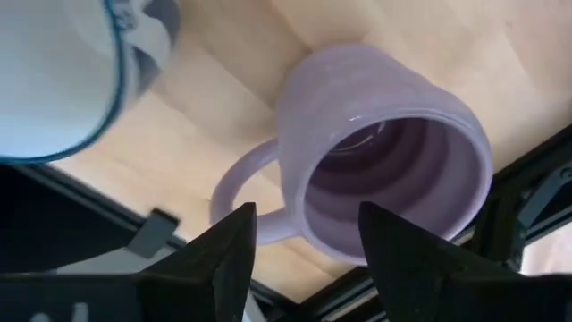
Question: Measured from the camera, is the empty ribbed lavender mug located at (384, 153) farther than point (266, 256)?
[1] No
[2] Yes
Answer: [1] No

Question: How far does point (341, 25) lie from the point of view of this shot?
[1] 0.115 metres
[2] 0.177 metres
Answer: [2] 0.177 metres

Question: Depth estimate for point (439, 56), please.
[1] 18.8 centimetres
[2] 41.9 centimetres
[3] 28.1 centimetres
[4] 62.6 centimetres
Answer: [1] 18.8 centimetres

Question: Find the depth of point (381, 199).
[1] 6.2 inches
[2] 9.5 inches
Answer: [1] 6.2 inches

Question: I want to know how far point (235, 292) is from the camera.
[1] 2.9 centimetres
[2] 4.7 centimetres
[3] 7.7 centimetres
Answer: [3] 7.7 centimetres

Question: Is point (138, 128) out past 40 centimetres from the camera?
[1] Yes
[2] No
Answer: [2] No

